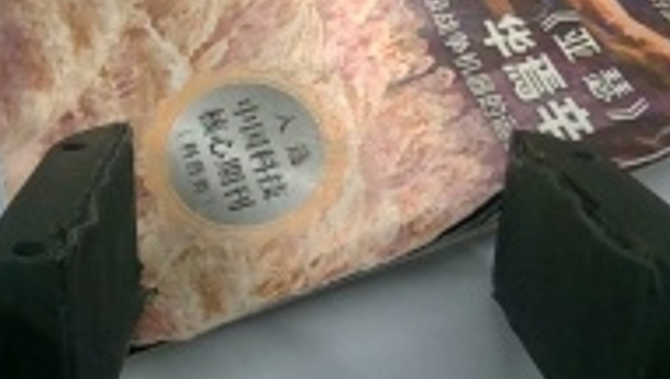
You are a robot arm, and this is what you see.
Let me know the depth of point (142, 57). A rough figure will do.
Its depth is about 5 inches.

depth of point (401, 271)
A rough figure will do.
Close to 5 inches.

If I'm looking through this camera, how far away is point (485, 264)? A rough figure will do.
Roughly 4 inches.

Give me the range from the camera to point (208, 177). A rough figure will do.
Point (208, 177) sits about 5 inches away.

